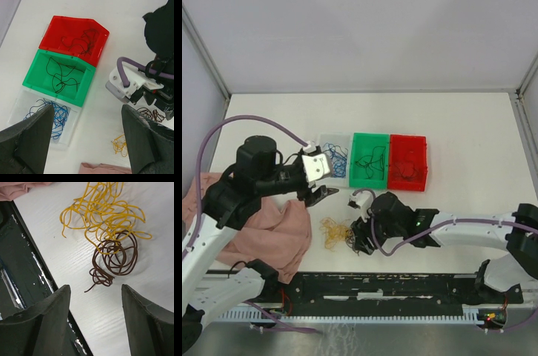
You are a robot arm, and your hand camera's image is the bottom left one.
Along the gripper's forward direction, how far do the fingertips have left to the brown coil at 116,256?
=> 5.3 centimeters
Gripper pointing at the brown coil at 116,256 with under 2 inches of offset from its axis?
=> yes
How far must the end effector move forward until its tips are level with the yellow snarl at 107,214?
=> 9.4 centimeters
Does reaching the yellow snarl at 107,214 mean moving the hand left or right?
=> right
